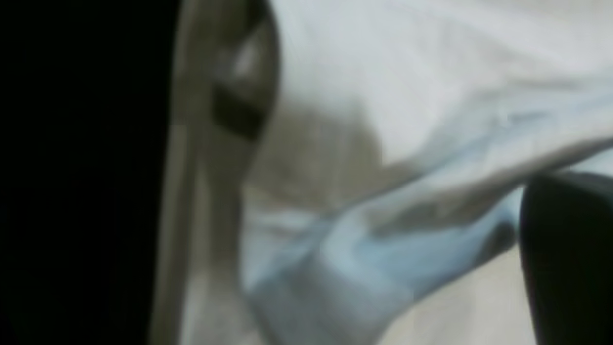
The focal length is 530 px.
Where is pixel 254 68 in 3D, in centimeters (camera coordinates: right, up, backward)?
(-1.1, 2.1, -11.4)

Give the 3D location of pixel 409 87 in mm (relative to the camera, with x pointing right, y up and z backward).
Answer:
(24, 19, -124)

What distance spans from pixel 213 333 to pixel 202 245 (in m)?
0.021

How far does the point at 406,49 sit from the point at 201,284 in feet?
0.235

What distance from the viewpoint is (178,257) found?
0.125 meters

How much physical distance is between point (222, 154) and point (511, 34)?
8.0 centimetres

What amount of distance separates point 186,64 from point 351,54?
0.039m

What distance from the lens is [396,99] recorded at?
0.398 ft

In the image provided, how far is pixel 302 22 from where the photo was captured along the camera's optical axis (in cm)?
11.3

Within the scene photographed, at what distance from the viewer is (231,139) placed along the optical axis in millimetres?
117

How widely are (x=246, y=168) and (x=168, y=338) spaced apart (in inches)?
1.78

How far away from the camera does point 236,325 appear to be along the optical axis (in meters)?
0.107

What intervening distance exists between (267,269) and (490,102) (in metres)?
0.070

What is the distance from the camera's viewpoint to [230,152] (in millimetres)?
117

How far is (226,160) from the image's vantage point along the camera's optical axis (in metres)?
0.118

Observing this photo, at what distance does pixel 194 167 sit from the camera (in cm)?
12.6

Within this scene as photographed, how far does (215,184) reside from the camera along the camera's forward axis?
12.0 centimetres

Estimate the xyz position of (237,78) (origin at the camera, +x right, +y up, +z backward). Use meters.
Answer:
(-0.015, 0.020, -0.118)
